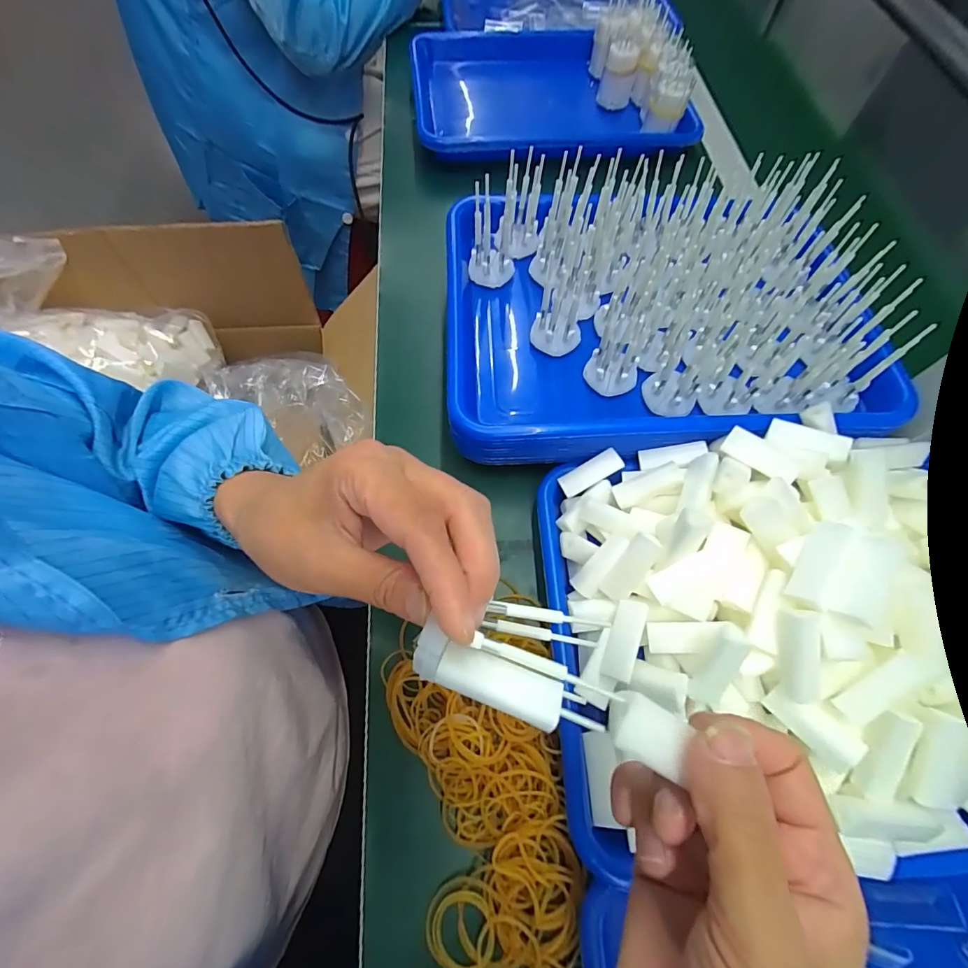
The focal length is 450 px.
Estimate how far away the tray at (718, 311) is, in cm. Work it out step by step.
Opposite edges: (446, 353), (933, 326)
Physical size ≈ 38.4 cm
Size in pixels = √((933 - 446)² + (353 - 326)²) = 488 px
Distance = focal length × physical size / size in pixels = 450 × 38.4 / 488 = 35.4 cm
